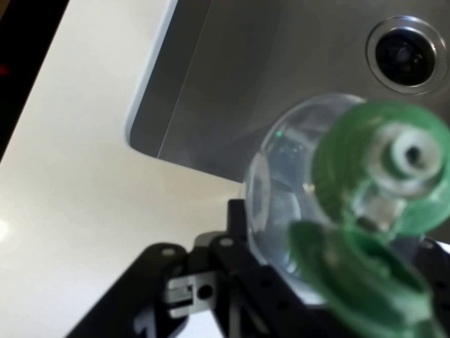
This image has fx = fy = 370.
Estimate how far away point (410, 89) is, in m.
0.519
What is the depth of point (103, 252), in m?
0.283
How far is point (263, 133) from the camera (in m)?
0.488
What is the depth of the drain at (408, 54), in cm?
53.9
